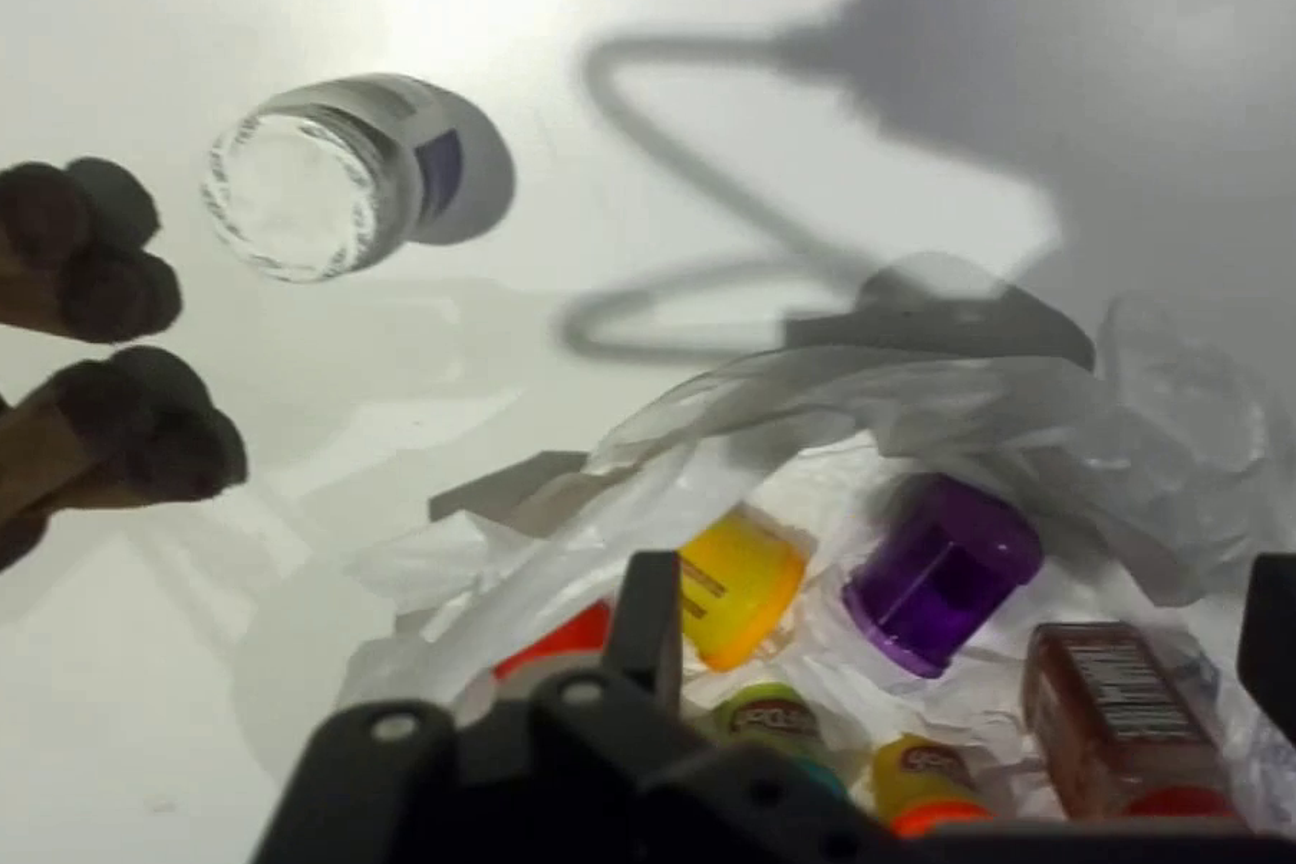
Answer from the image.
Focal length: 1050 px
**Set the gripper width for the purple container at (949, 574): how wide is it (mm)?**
64 mm.

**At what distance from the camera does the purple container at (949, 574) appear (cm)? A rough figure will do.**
35 cm.

